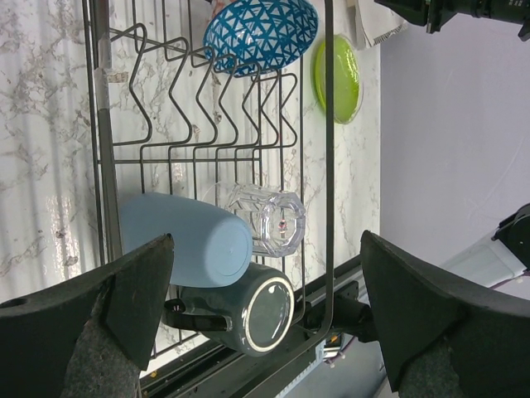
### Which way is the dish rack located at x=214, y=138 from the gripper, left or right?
I'm going with left.

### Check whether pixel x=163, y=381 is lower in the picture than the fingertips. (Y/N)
Y.

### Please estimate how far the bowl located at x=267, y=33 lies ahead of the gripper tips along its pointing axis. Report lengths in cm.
Around 29.0 centimeters forward.

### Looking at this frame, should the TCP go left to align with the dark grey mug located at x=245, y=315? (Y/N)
Y

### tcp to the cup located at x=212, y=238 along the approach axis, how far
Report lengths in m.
The cup located at x=212, y=238 is 0.044 meters ahead.

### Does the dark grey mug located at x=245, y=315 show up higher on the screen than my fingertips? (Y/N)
N.

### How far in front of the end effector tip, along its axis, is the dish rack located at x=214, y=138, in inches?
The dish rack located at x=214, y=138 is 8.6 inches ahead.

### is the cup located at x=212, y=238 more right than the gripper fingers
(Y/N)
N

